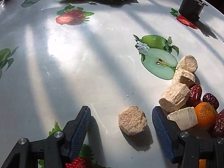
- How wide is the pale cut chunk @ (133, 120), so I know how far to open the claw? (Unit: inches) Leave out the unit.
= 1.0
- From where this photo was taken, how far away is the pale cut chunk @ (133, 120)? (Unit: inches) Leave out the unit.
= 4.3
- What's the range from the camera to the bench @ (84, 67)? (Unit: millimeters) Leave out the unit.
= 153
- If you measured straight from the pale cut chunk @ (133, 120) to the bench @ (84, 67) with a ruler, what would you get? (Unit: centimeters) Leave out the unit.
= 8.6
